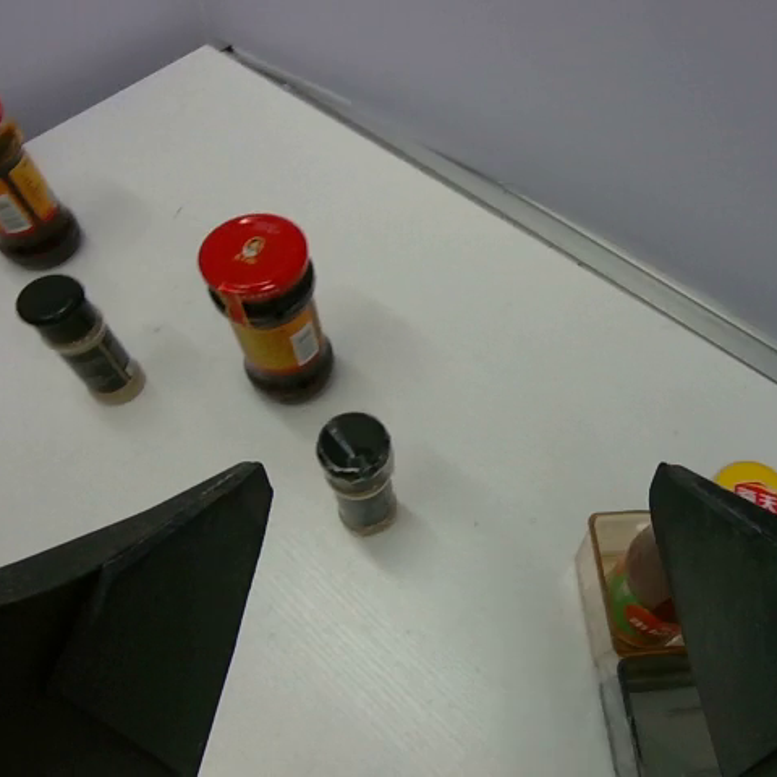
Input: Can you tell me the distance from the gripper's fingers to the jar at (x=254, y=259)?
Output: 23.6 cm
